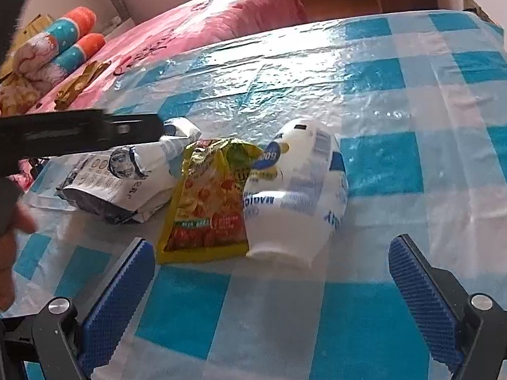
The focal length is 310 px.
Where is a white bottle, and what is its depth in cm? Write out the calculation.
Location: (296, 187)
Edges: (246, 182), (346, 200)
Apparent size = sqrt((346 - 246)^2 + (200 - 182)^2) = 102 px
Real size ≈ 5.9 cm
Distance from the camera = focal length * real size / apparent size = 310 * 5.9 / 102 = 17.9 cm
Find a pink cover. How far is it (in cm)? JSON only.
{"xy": [262, 3], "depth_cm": 121.3}
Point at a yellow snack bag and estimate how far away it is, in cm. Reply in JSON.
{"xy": [204, 223], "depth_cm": 18.8}
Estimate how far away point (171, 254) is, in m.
0.19
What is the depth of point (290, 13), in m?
1.48
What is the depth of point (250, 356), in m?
0.13
